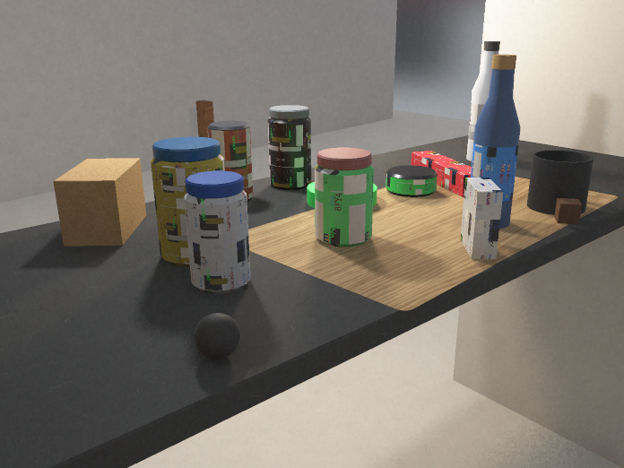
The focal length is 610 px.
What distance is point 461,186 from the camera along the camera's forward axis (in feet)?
3.27

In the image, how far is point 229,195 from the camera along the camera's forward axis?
62.8 centimetres

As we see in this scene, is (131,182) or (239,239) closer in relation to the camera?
(239,239)

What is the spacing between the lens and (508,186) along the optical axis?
2.737 feet

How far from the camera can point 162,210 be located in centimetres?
71.3

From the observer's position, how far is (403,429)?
62.02 inches

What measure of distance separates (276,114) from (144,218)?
0.28 m

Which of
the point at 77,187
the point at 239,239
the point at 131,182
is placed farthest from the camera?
the point at 131,182

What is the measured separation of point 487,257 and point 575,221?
206 mm

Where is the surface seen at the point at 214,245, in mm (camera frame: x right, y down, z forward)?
(-101, 12, 636)

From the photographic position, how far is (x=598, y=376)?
142.5 cm

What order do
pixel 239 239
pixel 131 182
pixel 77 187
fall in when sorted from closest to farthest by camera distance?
pixel 239 239
pixel 77 187
pixel 131 182

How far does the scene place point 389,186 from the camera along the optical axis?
1.02 metres

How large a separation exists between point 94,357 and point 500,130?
0.57 metres

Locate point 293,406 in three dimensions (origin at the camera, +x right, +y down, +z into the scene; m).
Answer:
(-0.051, 0.475, 1.672)

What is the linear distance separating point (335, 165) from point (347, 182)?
2.5 centimetres

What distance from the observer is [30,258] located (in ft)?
2.50

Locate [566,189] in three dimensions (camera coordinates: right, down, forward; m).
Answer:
(0.373, -0.065, 0.891)

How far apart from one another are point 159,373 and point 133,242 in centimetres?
33.4

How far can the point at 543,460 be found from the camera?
1457mm

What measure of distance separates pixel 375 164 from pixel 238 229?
62.7 centimetres
